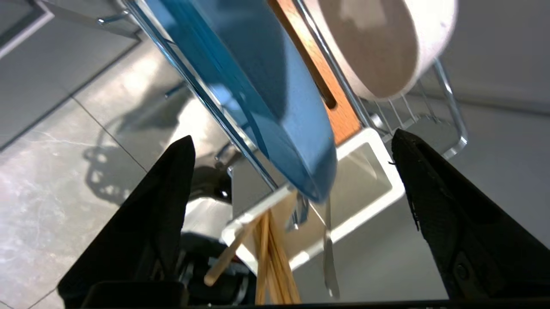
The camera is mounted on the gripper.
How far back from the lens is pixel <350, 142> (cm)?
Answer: 23.6 centimeters
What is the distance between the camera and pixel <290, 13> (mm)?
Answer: 199 millimeters
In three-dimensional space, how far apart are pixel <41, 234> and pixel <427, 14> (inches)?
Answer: 43.1 inches
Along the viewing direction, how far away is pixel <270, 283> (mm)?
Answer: 255 millimeters
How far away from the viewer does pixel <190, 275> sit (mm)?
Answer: 701 millimeters
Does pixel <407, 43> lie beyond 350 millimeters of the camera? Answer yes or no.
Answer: no
